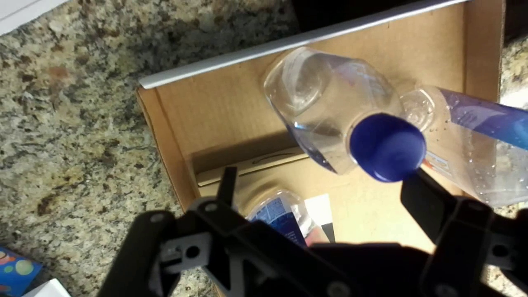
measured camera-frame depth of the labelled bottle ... 0.261 m.
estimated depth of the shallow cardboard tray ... 0.294 m.
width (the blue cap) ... 0.032 m.
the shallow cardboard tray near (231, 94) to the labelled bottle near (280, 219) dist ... 0.127 m.
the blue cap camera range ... 0.134 m.
